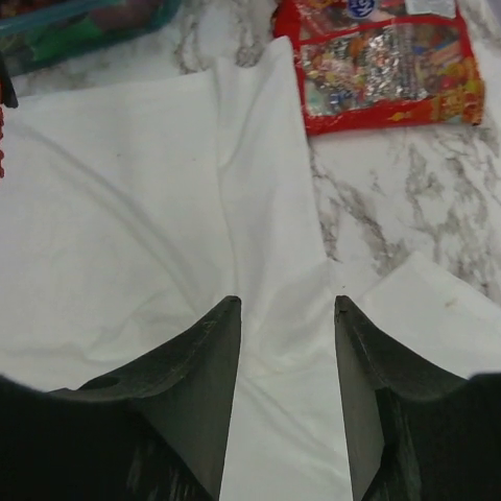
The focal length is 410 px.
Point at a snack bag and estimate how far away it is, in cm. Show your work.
Pixel: (378, 65)
Opposite edges: (297, 67), (473, 55)
Apparent size = sqrt((473 - 297)^2 + (67 - 55)^2) = 176 px
Real size: about 19.4 cm
Distance from the camera = focal length * real size / apparent size = 410 * 19.4 / 176 = 45.2 cm
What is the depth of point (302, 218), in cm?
43.2
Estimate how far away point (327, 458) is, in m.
0.36
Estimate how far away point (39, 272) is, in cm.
41.0
